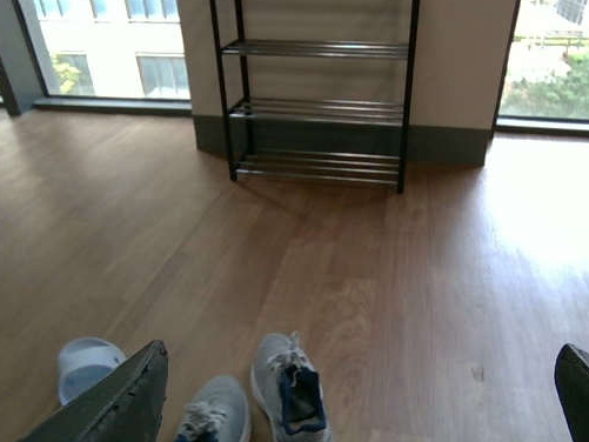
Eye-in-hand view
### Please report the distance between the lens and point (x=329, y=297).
Roughly 0.905m

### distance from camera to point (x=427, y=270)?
Roughly 0.980m

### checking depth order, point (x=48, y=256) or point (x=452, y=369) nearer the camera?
Point (x=452, y=369)

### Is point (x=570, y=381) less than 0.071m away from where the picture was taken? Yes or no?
No

